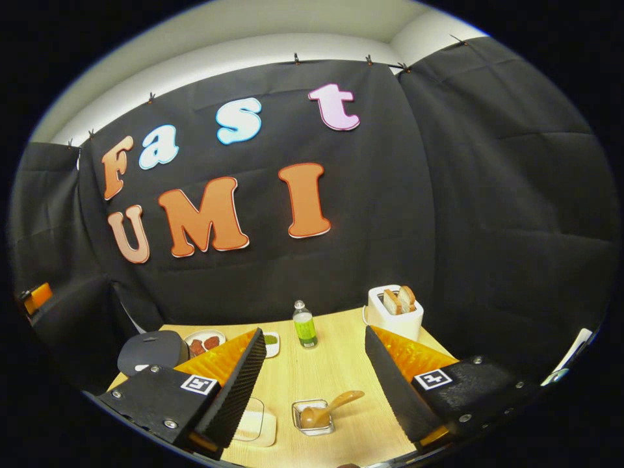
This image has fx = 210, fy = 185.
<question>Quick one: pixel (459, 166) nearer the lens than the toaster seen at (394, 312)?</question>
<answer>no</answer>
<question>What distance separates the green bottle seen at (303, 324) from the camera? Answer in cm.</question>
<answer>58.4 cm</answer>
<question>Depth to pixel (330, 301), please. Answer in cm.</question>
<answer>87.7 cm</answer>
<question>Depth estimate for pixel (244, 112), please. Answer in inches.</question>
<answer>26.9 in</answer>
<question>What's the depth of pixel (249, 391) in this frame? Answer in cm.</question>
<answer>8.4 cm</answer>
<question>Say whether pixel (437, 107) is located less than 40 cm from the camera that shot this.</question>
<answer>no</answer>
